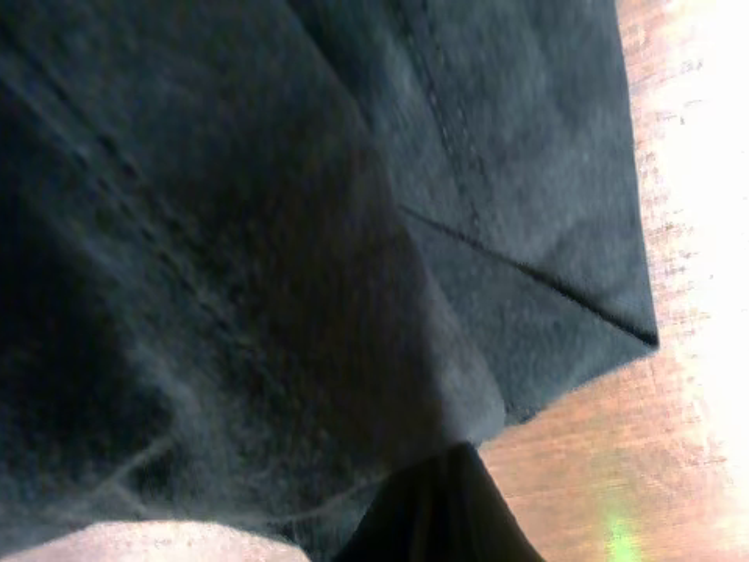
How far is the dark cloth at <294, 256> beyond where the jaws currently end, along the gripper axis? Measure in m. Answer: 0.014 metres
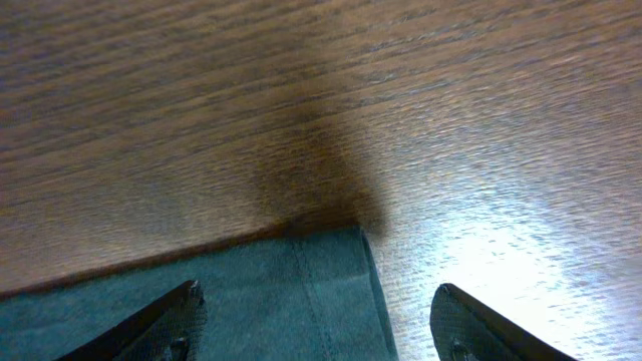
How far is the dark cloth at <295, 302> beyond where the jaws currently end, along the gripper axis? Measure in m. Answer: 0.019 metres
